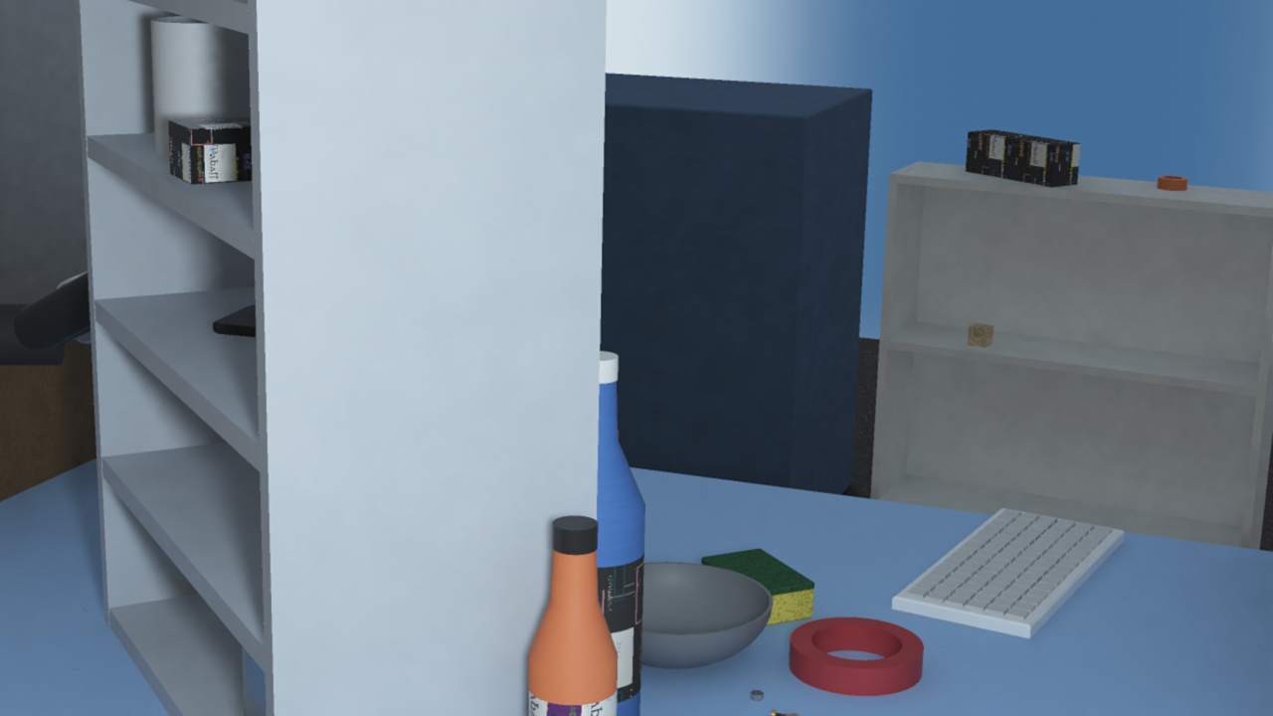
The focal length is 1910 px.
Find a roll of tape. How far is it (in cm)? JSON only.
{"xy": [853, 671], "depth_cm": 155.1}
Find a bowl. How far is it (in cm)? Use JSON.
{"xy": [699, 611], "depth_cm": 168.8}
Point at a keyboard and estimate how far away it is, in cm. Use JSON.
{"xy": [1009, 573], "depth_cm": 179.2}
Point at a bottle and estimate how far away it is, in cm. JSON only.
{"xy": [573, 632], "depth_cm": 125.0}
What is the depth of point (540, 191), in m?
1.231
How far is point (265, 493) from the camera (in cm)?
119.7
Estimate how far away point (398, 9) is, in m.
1.157
